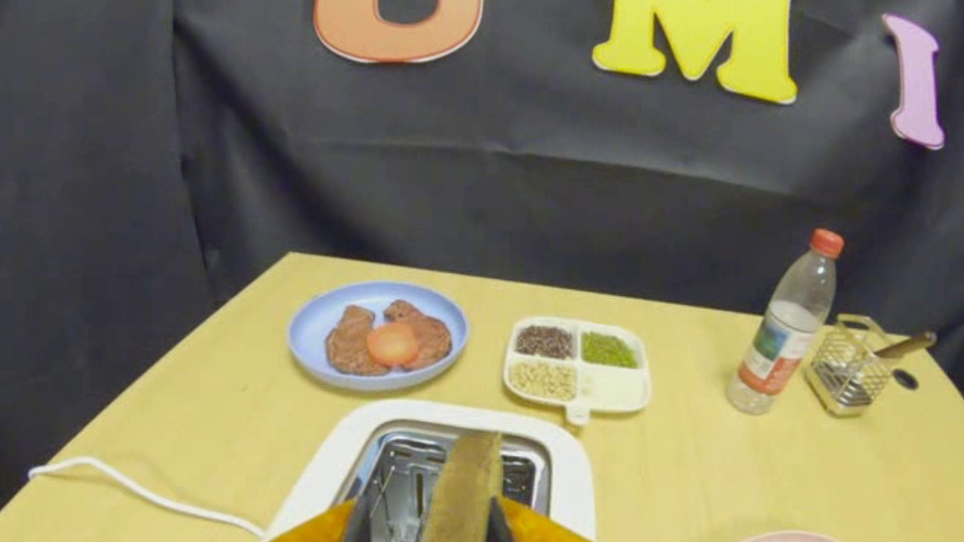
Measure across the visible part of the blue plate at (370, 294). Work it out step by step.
True span ≈ 20.0 cm
Opposite edges: (288, 337), (467, 337)
Span in pixels = 467 - 288 = 179 px
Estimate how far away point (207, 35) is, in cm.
63.8
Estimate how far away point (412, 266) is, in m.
0.829
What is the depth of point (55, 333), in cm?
57.1
